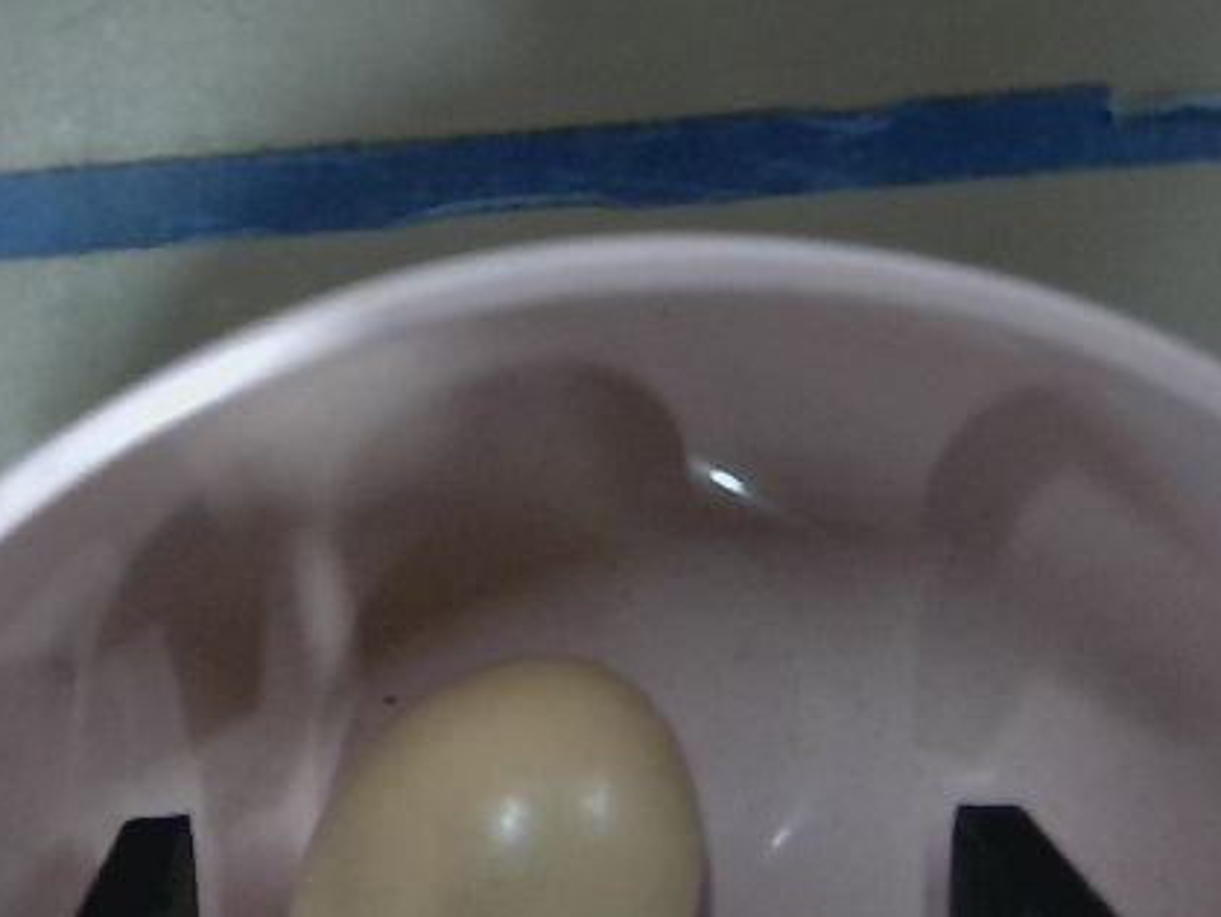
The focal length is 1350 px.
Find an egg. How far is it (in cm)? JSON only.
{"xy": [495, 906], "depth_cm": 13.4}
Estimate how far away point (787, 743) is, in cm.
17.0
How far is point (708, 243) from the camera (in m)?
0.15
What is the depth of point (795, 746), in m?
0.17
